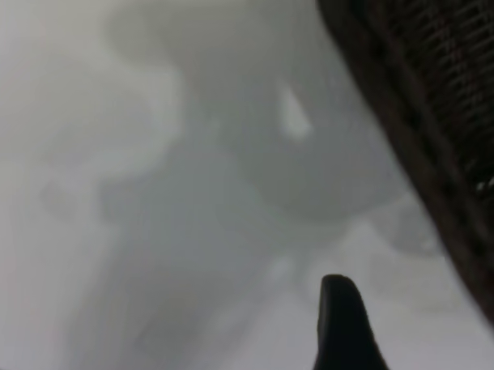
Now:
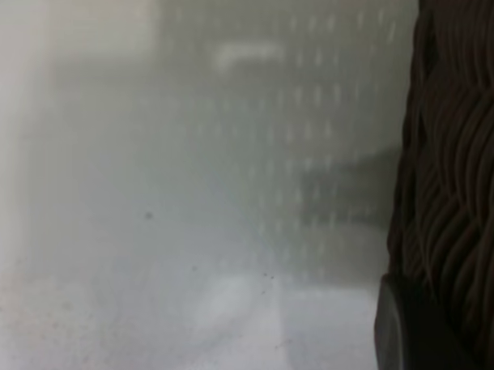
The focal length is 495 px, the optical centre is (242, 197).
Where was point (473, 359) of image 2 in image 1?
on the gripper
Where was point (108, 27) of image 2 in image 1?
out of view
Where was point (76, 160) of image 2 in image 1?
out of view
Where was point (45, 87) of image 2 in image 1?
out of view
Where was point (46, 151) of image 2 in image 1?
out of view
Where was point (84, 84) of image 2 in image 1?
out of view
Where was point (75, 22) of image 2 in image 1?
out of view
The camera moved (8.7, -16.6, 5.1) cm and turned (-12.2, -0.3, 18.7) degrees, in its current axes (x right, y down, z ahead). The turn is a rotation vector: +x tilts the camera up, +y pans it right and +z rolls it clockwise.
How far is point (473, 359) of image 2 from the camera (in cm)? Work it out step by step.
In image 1: it moves with the camera, so can't triangulate
Estimated depth ≈ 9.5 cm
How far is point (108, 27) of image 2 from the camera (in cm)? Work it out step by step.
In image 1: out of view, so can't triangulate
Estimated depth ≈ 14.3 cm
